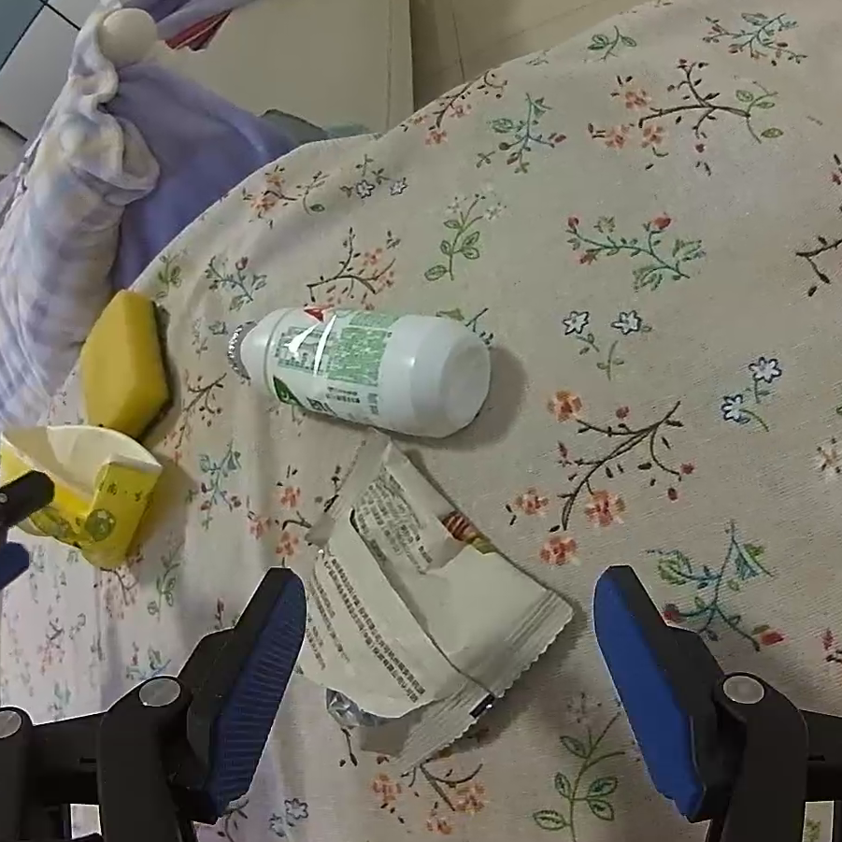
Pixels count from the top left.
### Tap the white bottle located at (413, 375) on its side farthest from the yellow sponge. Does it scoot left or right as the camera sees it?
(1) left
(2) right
(1) left

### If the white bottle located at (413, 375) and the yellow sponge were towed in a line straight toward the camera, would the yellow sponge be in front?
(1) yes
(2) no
(2) no

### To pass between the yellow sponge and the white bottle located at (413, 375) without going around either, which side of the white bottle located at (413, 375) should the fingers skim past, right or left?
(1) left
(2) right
(1) left

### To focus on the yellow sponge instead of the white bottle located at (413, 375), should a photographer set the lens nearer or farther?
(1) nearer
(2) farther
(2) farther

